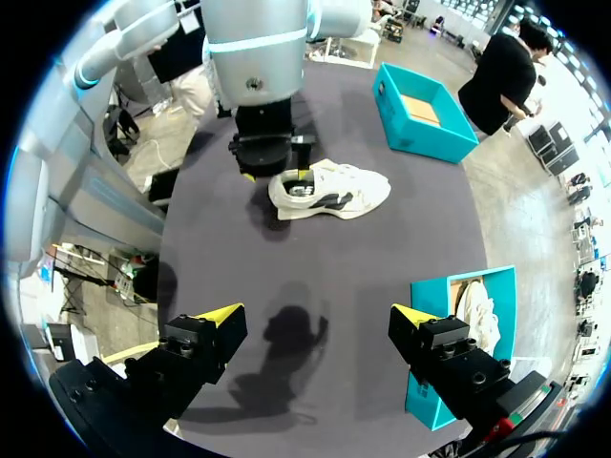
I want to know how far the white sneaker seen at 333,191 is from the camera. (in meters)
0.400 m.
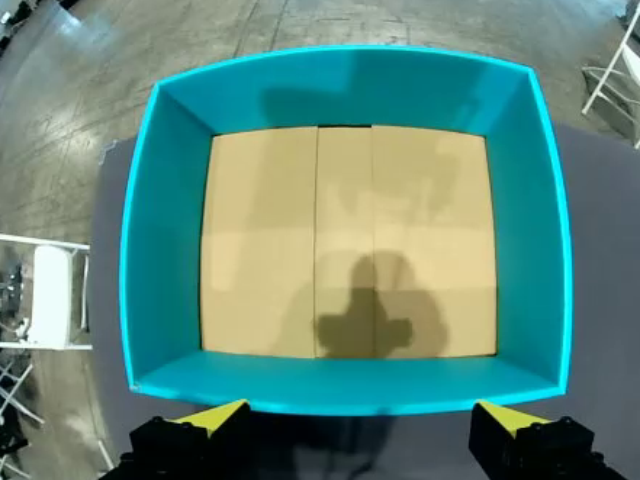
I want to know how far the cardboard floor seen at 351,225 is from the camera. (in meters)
0.344 m.
